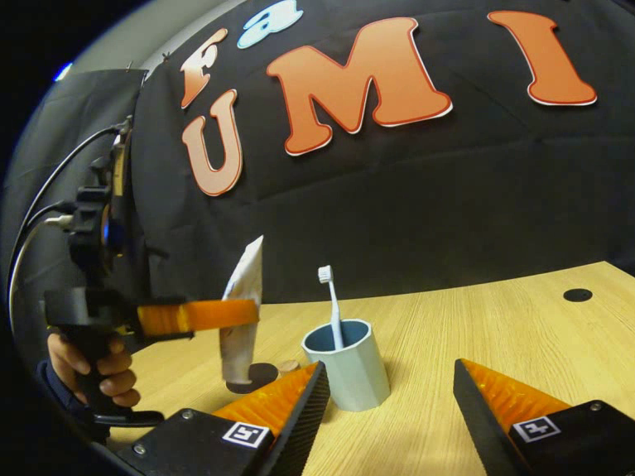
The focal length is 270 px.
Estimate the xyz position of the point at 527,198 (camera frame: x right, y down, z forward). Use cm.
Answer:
(37.0, -9.0, 36.5)

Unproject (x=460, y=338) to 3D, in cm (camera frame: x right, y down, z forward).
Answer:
(19.4, 16.2, 30.8)

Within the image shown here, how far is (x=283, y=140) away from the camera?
23.06 inches

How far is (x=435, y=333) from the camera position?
35.3 centimetres

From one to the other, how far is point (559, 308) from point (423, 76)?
516 mm

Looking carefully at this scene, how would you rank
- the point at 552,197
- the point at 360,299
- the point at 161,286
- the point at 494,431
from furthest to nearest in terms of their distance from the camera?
the point at 161,286
the point at 360,299
the point at 552,197
the point at 494,431

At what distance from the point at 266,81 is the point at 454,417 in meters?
0.793

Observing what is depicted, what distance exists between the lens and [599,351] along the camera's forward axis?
0.137 metres

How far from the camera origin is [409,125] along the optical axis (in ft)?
1.429

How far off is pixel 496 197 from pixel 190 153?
2.894 feet

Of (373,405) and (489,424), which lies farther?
(373,405)

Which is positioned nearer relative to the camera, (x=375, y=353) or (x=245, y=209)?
(x=375, y=353)

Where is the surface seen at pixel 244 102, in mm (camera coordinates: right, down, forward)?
(-220, -406, 611)

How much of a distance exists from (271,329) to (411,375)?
366mm

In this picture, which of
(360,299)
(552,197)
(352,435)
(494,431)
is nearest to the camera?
(494,431)

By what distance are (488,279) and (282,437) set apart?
21.04 inches

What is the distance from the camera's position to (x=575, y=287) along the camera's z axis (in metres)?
0.286

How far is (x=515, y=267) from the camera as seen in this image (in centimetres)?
42.2

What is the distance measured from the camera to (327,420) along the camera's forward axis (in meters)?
0.227

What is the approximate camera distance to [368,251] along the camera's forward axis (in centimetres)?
57.3

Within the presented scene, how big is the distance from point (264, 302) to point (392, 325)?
481 millimetres

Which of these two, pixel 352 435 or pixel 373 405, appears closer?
pixel 352 435

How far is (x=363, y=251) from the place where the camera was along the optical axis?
57.7 centimetres
